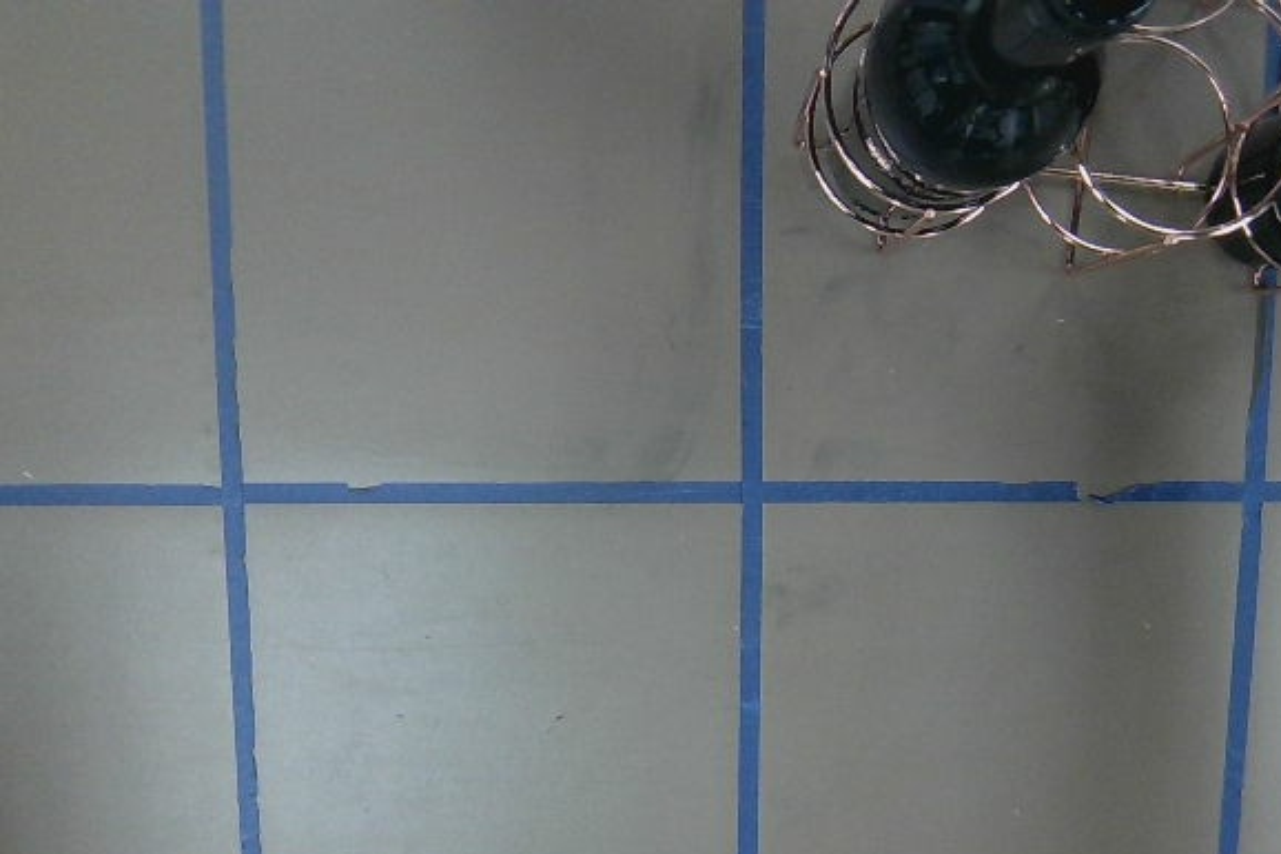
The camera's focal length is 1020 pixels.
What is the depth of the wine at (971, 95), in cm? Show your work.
Actual size ≈ 6.8 cm
Edges: (865, 95), (1098, 95)
Apparent size = 1098 - 865 = 233 px
Distance = focal length · actual size / apparent size = 1020 · 6.8 / 233 = 29.8 cm
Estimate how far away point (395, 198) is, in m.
0.465
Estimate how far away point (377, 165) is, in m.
0.463
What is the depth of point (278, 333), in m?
0.472
